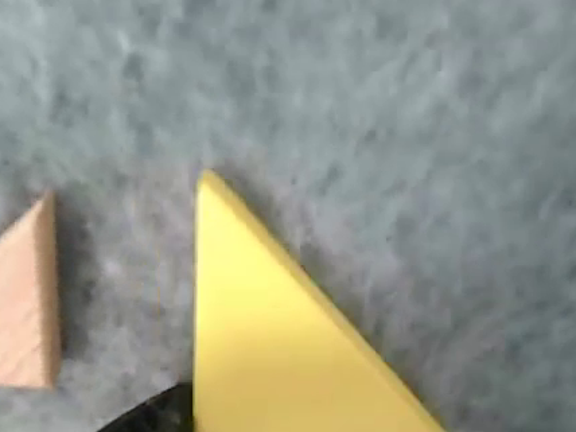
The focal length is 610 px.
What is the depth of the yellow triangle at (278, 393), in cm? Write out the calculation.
True span ≈ 3.8 cm
Edges: (194, 391), (415, 397)
Span in pixels = √((415 - 194)² + (397 - 391)²) = 221 px
Distance from the camera = focal length · true span / span in pixels = 610 · 3.8 / 221 = 10.5 cm
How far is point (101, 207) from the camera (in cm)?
10.0
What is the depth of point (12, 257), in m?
0.096
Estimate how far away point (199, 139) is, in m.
0.095
